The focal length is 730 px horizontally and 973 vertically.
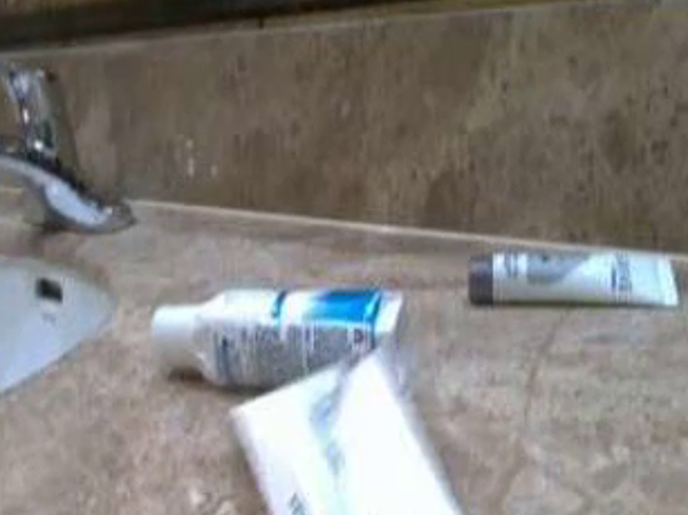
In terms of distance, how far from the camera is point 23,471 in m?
0.329

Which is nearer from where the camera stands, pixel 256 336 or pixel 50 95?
pixel 256 336

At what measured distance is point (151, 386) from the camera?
0.394m

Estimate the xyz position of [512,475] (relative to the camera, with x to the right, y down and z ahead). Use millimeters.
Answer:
(68, 67, 299)

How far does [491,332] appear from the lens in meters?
0.414

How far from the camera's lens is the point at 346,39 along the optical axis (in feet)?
1.919

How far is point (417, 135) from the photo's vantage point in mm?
564

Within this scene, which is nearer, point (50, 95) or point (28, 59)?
point (50, 95)

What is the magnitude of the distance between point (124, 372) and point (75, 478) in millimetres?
92

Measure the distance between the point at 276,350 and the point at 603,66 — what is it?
0.264 metres

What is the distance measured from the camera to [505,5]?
20.17 inches

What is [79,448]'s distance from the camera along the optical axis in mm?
341

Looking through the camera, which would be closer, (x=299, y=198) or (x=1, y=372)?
(x=1, y=372)

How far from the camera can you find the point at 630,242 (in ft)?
1.610

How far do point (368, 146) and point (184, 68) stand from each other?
206mm

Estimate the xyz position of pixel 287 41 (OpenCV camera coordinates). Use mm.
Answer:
(-48, -134, 616)

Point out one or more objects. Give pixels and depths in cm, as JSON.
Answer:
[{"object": "smaller tube", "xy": [572, 274], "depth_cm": 43.2}, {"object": "flat white packet", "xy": [348, 480], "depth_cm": 24.2}]

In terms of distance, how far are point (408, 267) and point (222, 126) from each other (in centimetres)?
24.0
